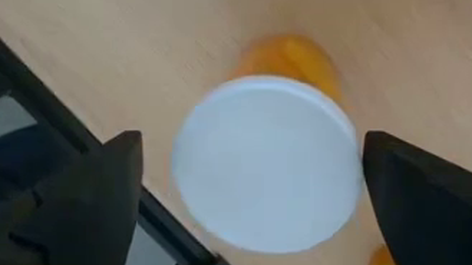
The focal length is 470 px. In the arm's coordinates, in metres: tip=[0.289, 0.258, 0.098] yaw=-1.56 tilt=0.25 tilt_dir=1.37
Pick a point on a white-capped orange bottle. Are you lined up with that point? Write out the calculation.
White-capped orange bottle: pixel (264, 164)
Spot straight below the gripper: (259, 148)
Error right in the image: about 0.003 m
Error up in the image: about 0.005 m (measured parallel to the ground, though from here the point appears below the landing spot)
Image right, in the arm's axes = (cos(yaw), sin(yaw)) = (cos(-1.56), sin(-1.56)) = (0.011, -1.000)
Image up, in the arm's axes = (-sin(yaw), cos(yaw)) = (1.000, 0.011)
Move = error right * image right + error up * image up = 0.003 * (0.011, -1.000) + 0.005 * (1.000, 0.011) = (0.005, -0.003) m
Target = tip + move = (0.289, 0.258) + (0.005, -0.003) = (0.294, 0.255) m
Distance to move = sqrt(0.005^2 + (-0.003)^2) = 0.006 m
Lined up (within 0.02 m)? 0.006 < 0.02, so yes
